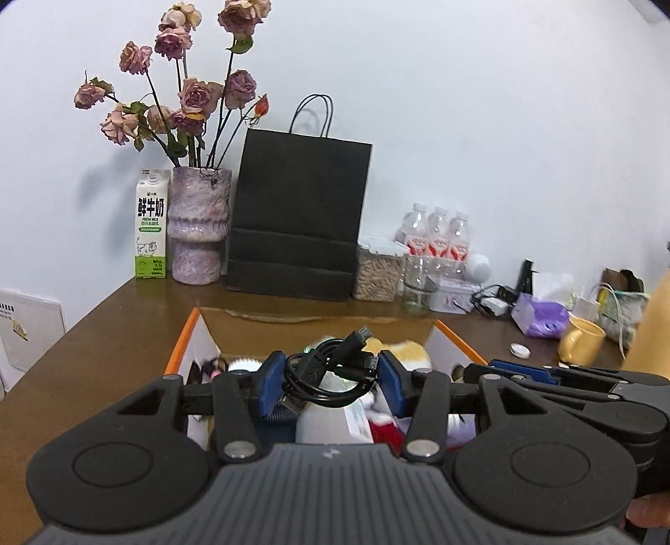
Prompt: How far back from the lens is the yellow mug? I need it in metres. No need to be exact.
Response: About 0.47 metres.

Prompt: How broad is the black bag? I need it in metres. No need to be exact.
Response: About 0.25 metres.

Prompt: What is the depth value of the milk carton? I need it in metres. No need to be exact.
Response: About 0.56 metres.

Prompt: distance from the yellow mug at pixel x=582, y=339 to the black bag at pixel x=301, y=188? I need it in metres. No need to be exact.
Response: About 0.65 metres.

